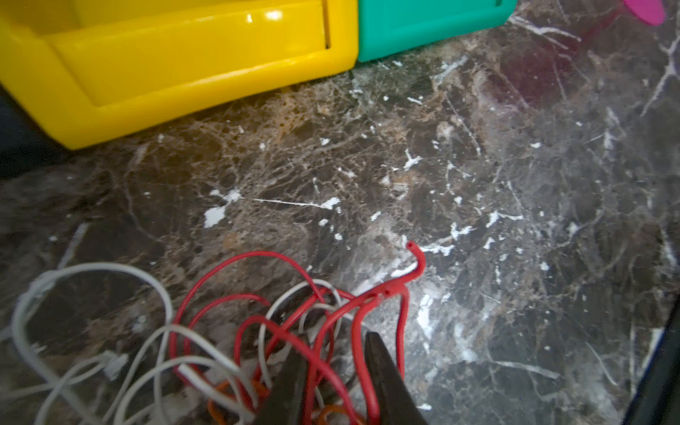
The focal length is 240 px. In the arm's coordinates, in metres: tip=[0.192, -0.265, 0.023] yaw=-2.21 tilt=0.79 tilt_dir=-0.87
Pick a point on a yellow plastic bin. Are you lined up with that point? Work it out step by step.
Yellow plastic bin: pixel (107, 67)
Where the gripper would land if it went straight down: (329, 339)
Gap right in the image ≈ -0.081 m
Gap up in the image ≈ 0.083 m
Image right, in the arm's axes = (cos(yaw), sin(yaw)) = (cos(-2.21), sin(-2.21)) = (-0.597, -0.803)
Image up, in the arm's axes = (-sin(yaw), cos(yaw)) = (0.803, -0.597)
Move = gap right · image right + gap up · image up = -0.081 · (-0.597, -0.803) + 0.083 · (0.803, -0.597) = (0.115, 0.015) m
Target = tip + move = (0.192, -0.265) + (0.115, 0.015) = (0.307, -0.250) m
Length of the move = √(0.115² + 0.015²) = 0.116 m
Lined up (within 0.02 m)? 0.116 ≥ 0.02, so no
